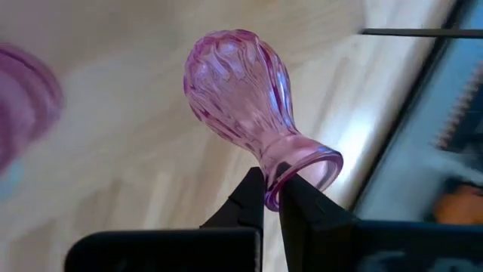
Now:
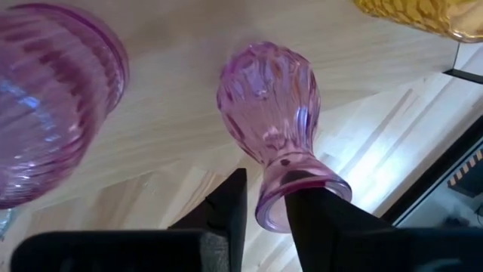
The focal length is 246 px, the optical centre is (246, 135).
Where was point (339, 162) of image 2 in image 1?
hidden
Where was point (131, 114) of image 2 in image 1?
[76, 130]
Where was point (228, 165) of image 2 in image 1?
[192, 164]
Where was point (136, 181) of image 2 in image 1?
[107, 198]
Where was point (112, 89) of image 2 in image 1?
[39, 106]
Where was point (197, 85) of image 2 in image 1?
[130, 90]
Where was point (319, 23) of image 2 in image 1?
[227, 12]
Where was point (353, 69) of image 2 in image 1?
[273, 47]
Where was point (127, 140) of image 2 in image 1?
[79, 155]
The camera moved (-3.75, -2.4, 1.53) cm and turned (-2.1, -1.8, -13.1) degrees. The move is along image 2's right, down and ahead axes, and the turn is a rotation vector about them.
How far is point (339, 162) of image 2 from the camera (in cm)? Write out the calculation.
In image 1: hidden, so can't triangulate
Estimated depth ≈ 30.9 cm
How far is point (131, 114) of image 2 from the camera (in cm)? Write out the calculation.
In image 1: (76, 130)
Lens distortion: small
Without the rotation = (76, 130) rotated by (2.1, 1.8, 13.1) degrees = (93, 84)
Shift in x = 93 - 131 = -38 px
Pixels from centre = 93 - 246 = -153 px
Depth = (focal length · move right - pixels from centre · move ahead) / shift = (246 · (-3.75) - (-153) · 1.53) / (-38) = (-922.5 - (-234.09)) / (-38) = -688.41 / (-38) = 18.1 cm
